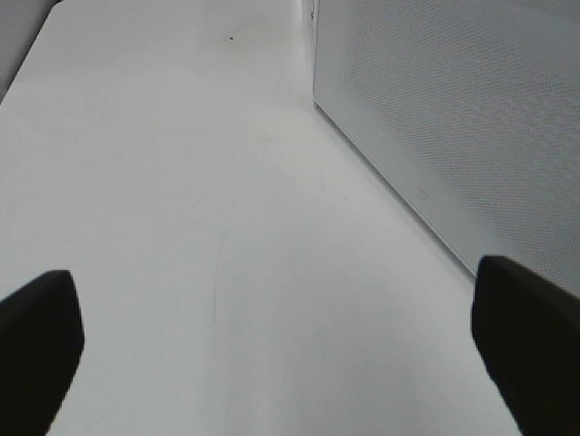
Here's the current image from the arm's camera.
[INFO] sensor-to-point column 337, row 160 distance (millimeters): 502
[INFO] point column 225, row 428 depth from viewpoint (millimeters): 351
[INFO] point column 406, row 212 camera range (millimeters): 464
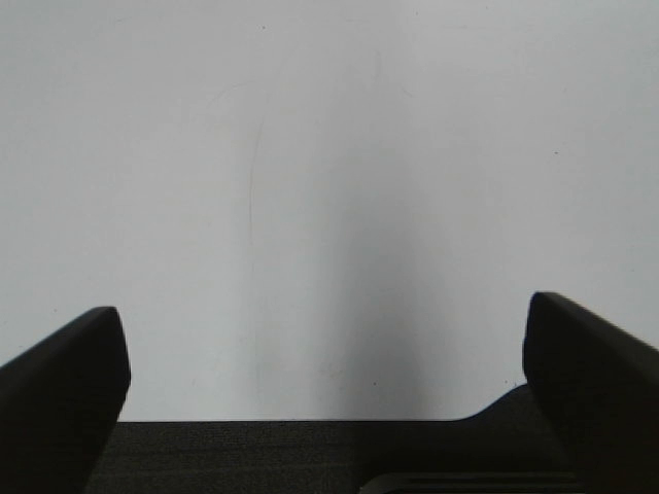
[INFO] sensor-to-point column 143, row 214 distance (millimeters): 357
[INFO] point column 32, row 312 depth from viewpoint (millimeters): 339
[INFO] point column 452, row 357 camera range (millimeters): 341
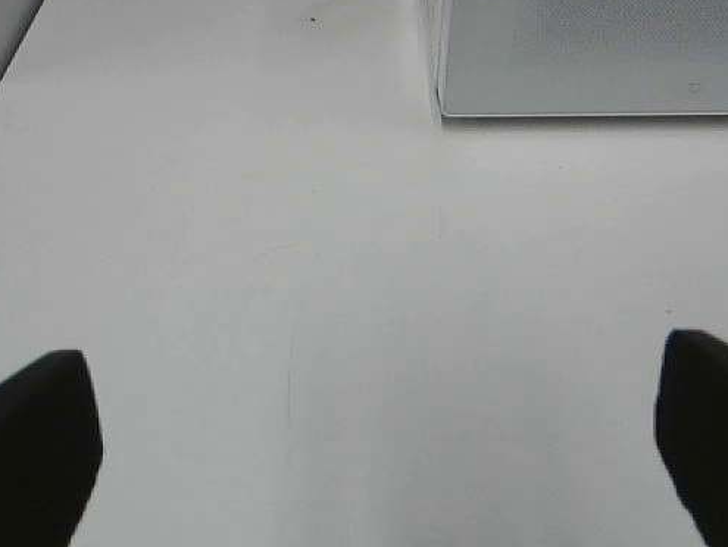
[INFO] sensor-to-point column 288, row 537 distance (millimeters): 362
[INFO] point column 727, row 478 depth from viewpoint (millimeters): 104
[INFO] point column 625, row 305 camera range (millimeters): 441
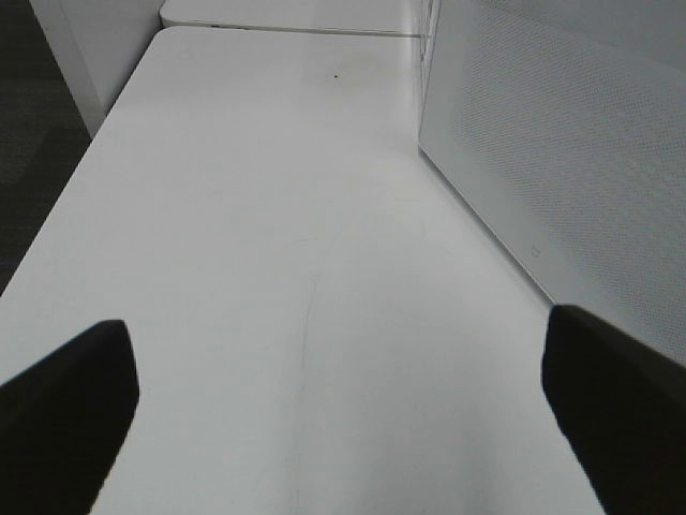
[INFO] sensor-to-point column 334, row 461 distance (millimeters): 347
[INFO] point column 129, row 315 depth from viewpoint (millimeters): 419
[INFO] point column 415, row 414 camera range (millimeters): 367
